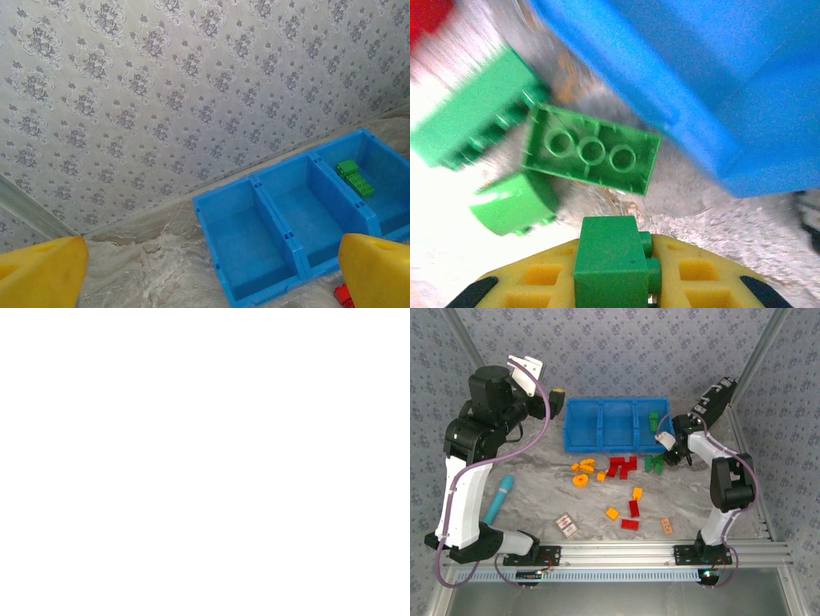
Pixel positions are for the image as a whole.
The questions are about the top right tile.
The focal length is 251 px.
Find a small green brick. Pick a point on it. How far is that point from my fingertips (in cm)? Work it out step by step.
Where the fingertips would meet: pixel (618, 249), depth ~ 9.3 cm
Small green brick: pixel (612, 259), depth ~ 6.8 cm
Forward = object depth - fingertip depth = 6.8 - 9.3 = -2.5 cm
Right of the fingertips ~ -0.2 cm
Down from the fingertips ~ -0.7 cm
Total distance = sqrt(forward**2 + right**2 + down**2) = sqrt((-2.5)**2 + (-0.2)**2 + (-0.7)**2) = 2.6 cm
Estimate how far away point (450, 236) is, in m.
0.147
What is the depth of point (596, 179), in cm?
13.0
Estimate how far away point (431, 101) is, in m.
0.135
